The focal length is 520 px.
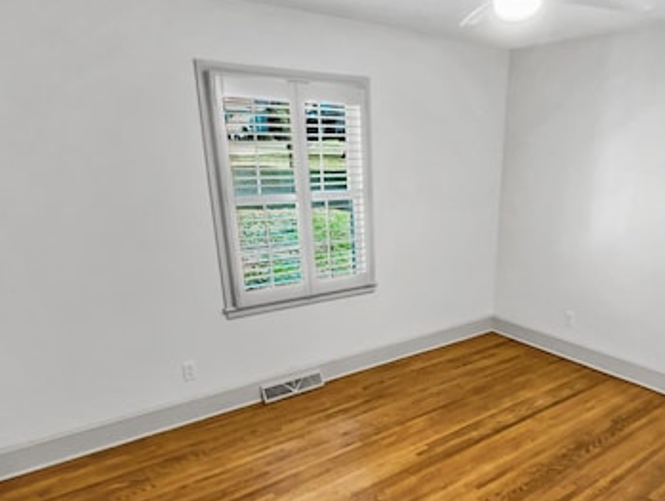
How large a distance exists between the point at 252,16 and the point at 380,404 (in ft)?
7.97

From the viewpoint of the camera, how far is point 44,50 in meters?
2.72

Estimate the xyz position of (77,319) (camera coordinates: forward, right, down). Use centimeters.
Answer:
(292, -130, 39)

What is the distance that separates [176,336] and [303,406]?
2.99ft

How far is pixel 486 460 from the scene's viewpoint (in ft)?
8.55

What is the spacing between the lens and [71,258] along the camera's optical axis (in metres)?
2.87

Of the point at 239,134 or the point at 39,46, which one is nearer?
the point at 39,46

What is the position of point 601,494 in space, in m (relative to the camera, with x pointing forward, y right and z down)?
(2.24, 1.33, 1.20)

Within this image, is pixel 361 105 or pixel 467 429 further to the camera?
pixel 361 105

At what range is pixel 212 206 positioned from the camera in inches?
126

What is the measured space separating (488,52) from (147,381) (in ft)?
11.2

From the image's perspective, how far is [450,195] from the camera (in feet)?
13.7

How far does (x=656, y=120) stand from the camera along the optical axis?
10.7 feet

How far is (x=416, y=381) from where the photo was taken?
3665 millimetres

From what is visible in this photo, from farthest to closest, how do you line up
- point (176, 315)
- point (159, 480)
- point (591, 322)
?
point (591, 322) → point (176, 315) → point (159, 480)

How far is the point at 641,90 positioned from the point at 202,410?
3522 mm

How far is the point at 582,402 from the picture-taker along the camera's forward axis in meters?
3.16

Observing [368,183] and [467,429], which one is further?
[368,183]

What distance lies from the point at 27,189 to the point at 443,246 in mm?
2763

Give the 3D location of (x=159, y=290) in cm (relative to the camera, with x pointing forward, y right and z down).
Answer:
(311, -95, 25)

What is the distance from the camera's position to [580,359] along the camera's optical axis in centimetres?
380

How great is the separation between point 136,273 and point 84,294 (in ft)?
0.88

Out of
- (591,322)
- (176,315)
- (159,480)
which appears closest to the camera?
(159,480)
